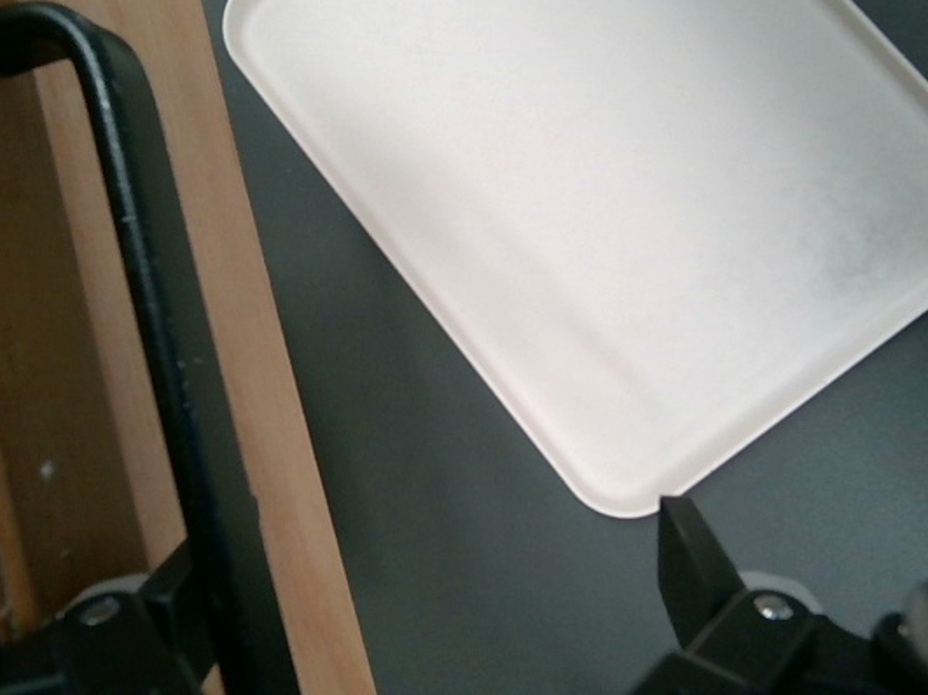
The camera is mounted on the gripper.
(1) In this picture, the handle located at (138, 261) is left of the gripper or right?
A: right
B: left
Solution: B
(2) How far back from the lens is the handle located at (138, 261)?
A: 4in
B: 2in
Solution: A
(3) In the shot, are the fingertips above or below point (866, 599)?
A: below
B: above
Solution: B
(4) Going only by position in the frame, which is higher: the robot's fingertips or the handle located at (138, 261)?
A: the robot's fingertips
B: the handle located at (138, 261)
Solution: B
